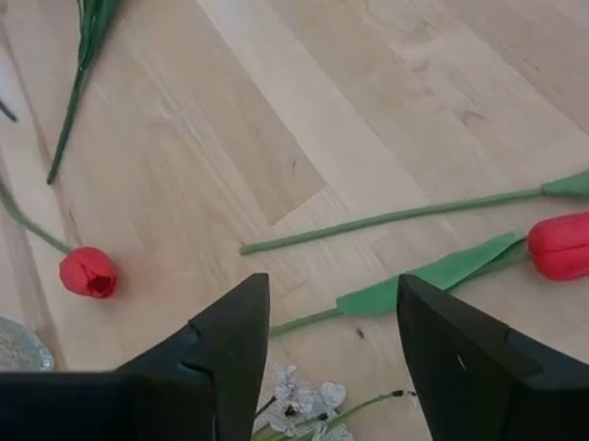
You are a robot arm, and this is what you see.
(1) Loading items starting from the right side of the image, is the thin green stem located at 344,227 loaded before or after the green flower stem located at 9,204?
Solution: Before.
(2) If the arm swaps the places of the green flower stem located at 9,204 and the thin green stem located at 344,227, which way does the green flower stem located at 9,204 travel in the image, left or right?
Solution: Right.
